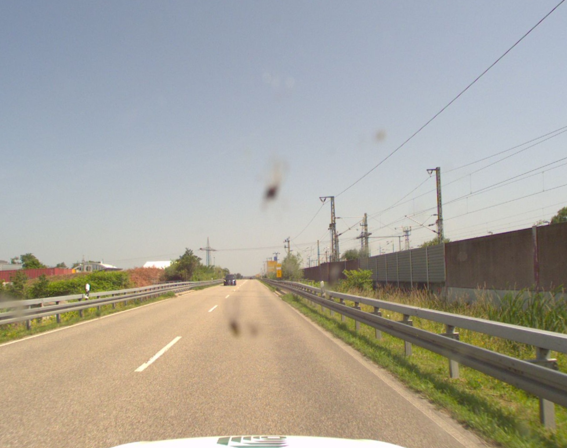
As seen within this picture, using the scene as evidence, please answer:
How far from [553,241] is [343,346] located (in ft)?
31.6

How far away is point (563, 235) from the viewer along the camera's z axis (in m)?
14.4

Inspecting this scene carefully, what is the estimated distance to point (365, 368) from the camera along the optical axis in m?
6.94

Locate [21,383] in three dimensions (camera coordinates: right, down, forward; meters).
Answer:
(-3.92, 2.32, 5.80)

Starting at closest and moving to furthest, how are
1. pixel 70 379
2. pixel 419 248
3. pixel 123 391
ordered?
pixel 123 391 → pixel 70 379 → pixel 419 248

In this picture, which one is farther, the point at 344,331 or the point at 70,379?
the point at 344,331

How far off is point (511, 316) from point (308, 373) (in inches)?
214

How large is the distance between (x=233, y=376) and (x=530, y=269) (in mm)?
13488

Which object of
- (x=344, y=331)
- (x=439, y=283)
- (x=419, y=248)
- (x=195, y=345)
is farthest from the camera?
(x=419, y=248)

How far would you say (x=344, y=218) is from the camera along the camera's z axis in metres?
50.9

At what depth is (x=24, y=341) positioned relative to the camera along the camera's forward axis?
32.2ft

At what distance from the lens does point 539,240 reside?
50.8 ft

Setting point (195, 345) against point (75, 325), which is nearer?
point (195, 345)

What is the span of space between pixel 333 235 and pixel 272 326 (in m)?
38.1

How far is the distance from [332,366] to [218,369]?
1923 mm

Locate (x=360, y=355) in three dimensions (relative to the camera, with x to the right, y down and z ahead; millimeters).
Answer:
(1448, 2485, 8111)

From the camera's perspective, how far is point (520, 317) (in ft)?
32.9

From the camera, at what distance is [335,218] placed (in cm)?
5072

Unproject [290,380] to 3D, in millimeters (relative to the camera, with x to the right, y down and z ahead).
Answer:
(85, 2268, 6095)

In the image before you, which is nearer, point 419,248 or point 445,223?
point 419,248

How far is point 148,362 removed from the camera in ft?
23.9

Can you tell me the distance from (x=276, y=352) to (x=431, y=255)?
18.0 meters

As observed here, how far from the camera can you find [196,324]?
44.1 feet
